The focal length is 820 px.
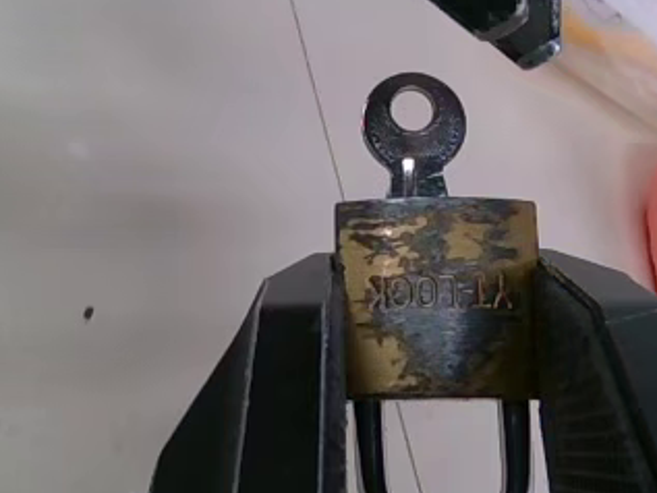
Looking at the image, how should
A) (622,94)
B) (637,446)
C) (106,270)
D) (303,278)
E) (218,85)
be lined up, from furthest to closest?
(622,94), (218,85), (106,270), (303,278), (637,446)

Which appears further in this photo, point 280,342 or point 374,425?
point 374,425

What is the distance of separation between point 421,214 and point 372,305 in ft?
0.040

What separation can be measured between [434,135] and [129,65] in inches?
7.06

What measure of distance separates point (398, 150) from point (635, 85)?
413 mm

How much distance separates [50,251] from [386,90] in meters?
0.136

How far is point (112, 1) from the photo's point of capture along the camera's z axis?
0.882 ft

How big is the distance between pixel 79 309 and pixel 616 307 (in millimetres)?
164

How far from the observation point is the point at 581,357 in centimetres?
7.6

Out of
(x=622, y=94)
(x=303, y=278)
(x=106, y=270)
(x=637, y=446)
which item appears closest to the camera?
(x=637, y=446)

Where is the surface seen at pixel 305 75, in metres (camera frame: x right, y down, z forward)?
(-0.009, -0.068, 0.323)

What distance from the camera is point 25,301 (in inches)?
7.97

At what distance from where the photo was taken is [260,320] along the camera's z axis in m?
0.079

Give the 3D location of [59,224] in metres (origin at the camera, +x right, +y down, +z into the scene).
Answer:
(-0.073, -0.006, 0.218)

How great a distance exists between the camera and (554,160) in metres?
0.434

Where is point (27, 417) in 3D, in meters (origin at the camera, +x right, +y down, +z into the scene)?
(-0.071, 0.041, 0.191)

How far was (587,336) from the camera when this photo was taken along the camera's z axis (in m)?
0.075

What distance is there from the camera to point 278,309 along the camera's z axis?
0.080m

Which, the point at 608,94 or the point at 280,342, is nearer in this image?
the point at 280,342

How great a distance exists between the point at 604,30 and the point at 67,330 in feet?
1.182

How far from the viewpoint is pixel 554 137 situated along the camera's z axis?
1.459ft

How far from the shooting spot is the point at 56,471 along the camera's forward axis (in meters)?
0.190

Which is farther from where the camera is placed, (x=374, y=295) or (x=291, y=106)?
(x=291, y=106)
